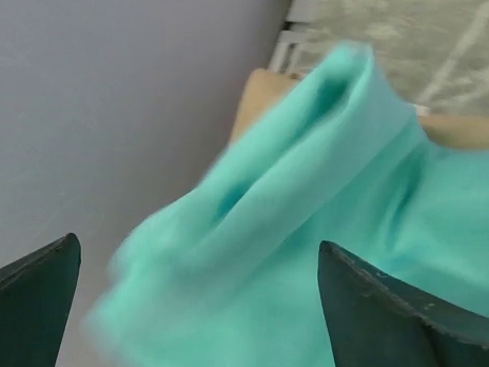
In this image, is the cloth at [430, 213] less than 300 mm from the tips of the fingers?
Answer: yep
